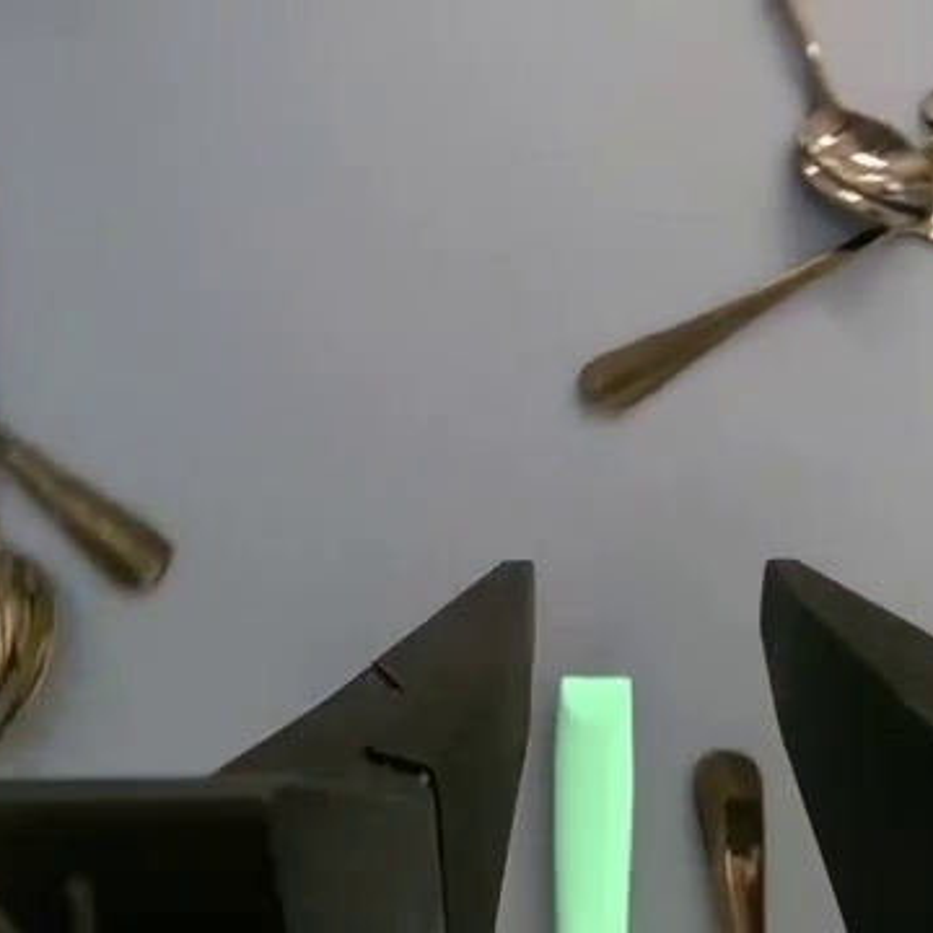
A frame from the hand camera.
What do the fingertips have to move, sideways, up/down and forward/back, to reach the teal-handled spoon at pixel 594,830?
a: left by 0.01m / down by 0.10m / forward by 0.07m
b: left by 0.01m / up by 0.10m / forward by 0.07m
a: left by 0.01m / down by 0.10m / forward by 0.07m
